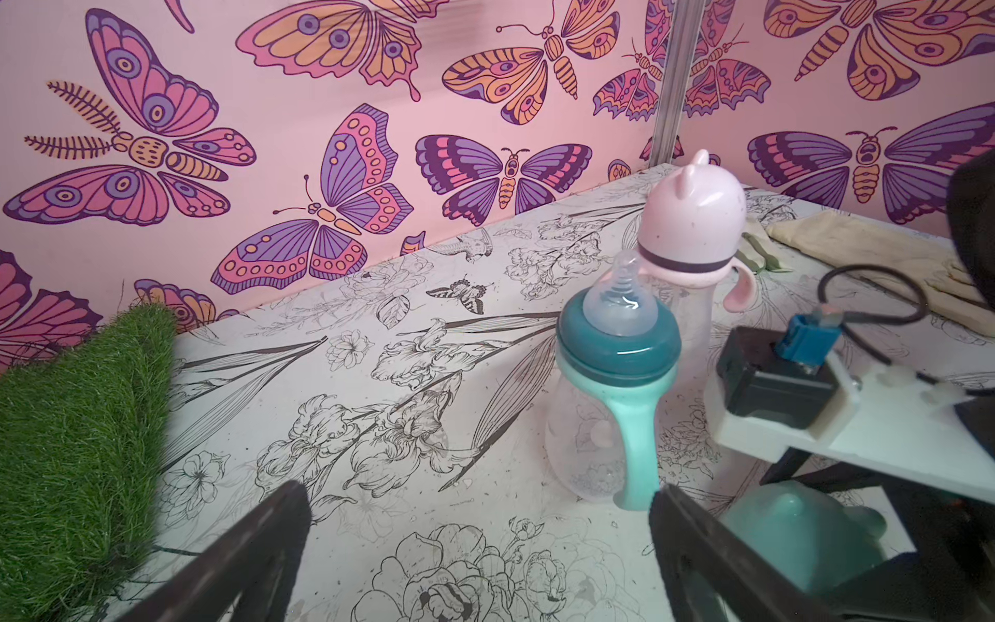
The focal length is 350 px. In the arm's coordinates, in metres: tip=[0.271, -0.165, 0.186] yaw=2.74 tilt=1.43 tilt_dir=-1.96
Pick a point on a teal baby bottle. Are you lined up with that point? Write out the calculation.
Teal baby bottle: at (613, 377)
Going straight down, the gripper lands: below the picture
Error right in the picture ≈ 0.065 m
Error up in the picture ≈ 0.080 m
Picture right, in the arm's axes = (cos(yaw), sin(yaw)) = (cos(2.74), sin(2.74)) = (-0.920, 0.391)
Picture up, in the arm's axes = (-sin(yaw), cos(yaw)) = (-0.391, -0.920)
Move = error right × picture right + error up × picture up = 0.065 × (-0.920, 0.391) + 0.080 × (-0.391, -0.920) = (-0.091, -0.048) m
Goal = tip + move = (0.271, -0.165) + (-0.091, -0.048) = (0.180, -0.213) m
Length of the move = √((-0.091)² + (-0.048)²) = 0.103 m
Lined up (within 0.02 m)? 0.103 ≥ 0.02, so no
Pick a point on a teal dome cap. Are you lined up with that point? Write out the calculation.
Teal dome cap: at (797, 534)
Going straight down, the gripper lands: below the picture
Error right in the picture ≈ 0.157 m
Error up in the picture ≈ 0.037 m
Picture right, in the arm's axes = (cos(yaw), sin(yaw)) = (cos(2.74), sin(2.74)) = (-0.920, 0.391)
Picture up, in the arm's axes = (-sin(yaw), cos(yaw)) = (-0.391, -0.920)
Move = error right × picture right + error up × picture up = 0.157 × (-0.920, 0.391) + 0.037 × (-0.391, -0.920) = (-0.159, 0.027) m
Goal = tip + move = (0.271, -0.165) + (-0.159, 0.027) = (0.112, -0.138) m
Length of the move = √((-0.159)² + 0.027²) = 0.161 m
Lined up (within 0.02 m)? 0.161 ≥ 0.02, so no
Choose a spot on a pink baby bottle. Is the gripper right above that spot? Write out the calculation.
Pink baby bottle: at (691, 225)
Going straight down, the gripper lands: below the picture
Error right in the picture ≈ 0.144 m
Error up in the picture ≈ 0.177 m
Picture right, in the arm's axes = (cos(yaw), sin(yaw)) = (cos(2.74), sin(2.74)) = (-0.920, 0.391)
Picture up, in the arm's axes = (-sin(yaw), cos(yaw)) = (-0.391, -0.920)
Move = error right × picture right + error up × picture up = 0.144 × (-0.920, 0.391) + 0.177 × (-0.391, -0.920) = (-0.202, -0.107) m
Goal = tip + move = (0.271, -0.165) + (-0.202, -0.107) = (0.069, -0.272) m
Length of the move = √((-0.202)² + (-0.107)²) = 0.229 m
Lined up (within 0.02 m)? 0.229 ≥ 0.02, so no
